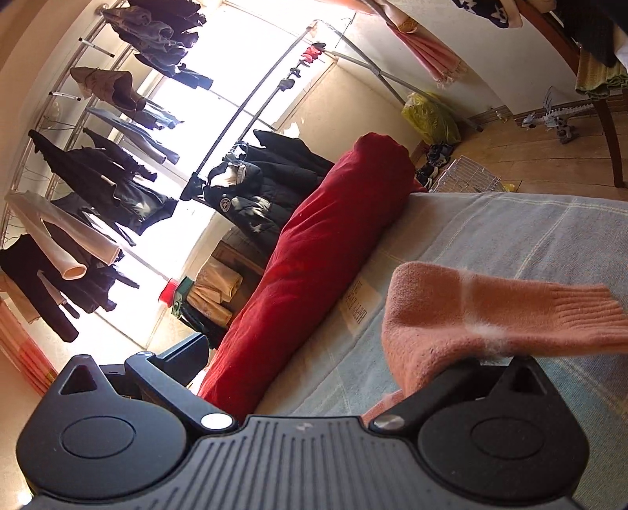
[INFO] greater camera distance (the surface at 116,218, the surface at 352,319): surface at 116,218
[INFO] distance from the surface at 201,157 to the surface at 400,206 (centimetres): 201.6
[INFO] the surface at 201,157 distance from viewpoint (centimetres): 210.1
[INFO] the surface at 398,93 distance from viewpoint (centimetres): 176.0
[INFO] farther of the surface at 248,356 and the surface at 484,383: surface at 248,356
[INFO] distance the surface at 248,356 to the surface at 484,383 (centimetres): 52.8
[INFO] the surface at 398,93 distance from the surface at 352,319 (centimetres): 198.7
